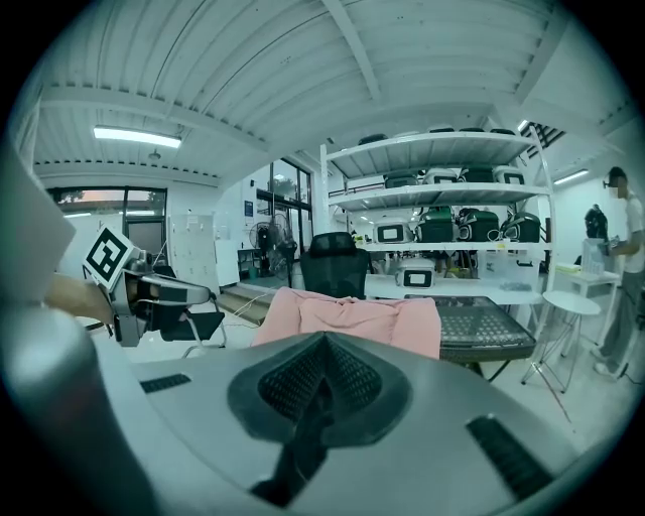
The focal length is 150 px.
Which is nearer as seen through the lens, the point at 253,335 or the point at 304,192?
the point at 253,335

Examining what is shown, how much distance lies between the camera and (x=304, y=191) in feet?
21.87

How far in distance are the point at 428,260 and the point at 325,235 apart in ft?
2.97

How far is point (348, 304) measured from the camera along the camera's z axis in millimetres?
564

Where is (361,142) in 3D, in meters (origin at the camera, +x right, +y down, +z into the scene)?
(0.358, -1.132, 1.276)

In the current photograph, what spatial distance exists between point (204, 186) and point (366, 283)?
4159 millimetres

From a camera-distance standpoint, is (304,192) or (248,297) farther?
(304,192)

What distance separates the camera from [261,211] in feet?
15.28

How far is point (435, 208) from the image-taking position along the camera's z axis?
53.83 inches

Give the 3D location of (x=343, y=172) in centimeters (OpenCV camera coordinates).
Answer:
(21.0, -97.1, 161.5)

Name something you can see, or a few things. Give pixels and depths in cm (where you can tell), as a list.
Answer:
- pink seat (347, 316): 52.1 cm
- dark strap (301, 445)

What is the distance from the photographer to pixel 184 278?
236.6cm

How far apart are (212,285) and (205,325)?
2229mm

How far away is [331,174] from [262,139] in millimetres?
5839

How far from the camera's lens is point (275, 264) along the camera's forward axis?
4601 mm

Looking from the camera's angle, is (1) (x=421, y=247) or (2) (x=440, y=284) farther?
(2) (x=440, y=284)

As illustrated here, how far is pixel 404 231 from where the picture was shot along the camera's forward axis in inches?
47.30

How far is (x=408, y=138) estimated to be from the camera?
91.9cm
